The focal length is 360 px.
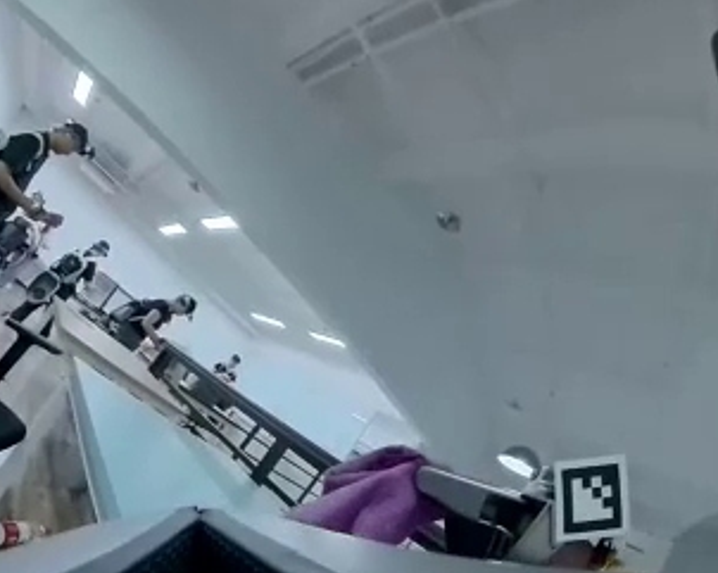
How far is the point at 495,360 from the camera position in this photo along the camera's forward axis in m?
4.613

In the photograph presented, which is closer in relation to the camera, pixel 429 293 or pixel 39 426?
pixel 39 426

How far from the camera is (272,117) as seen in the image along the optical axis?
9.060 feet

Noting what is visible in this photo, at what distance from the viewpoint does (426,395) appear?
4.771m

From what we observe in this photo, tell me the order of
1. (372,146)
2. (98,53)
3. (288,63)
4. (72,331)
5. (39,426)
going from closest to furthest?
(39,426)
(72,331)
(98,53)
(288,63)
(372,146)

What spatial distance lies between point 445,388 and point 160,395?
4.073 metres

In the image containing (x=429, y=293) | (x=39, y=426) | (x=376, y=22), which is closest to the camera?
(x=39, y=426)

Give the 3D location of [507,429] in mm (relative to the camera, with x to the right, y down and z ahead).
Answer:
(2246, 1965, 5253)

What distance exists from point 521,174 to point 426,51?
115.7cm

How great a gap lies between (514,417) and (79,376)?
5431 mm

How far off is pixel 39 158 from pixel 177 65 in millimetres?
1237

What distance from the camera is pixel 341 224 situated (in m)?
3.383

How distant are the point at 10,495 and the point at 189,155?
2.399 metres

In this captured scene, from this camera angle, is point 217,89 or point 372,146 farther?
point 372,146

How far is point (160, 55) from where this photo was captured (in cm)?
206.4

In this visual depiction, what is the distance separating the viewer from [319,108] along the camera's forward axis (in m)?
3.089

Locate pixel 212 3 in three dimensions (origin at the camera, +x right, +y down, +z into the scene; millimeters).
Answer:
(-904, -2234, 2272)

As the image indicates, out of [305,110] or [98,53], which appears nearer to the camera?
[98,53]

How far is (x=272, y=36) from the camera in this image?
264.3 cm

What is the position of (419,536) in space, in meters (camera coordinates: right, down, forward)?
(0.230, 0.714, 0.976)

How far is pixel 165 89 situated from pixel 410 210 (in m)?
2.526

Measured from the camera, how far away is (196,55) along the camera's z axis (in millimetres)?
2250

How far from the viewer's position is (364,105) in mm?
3039
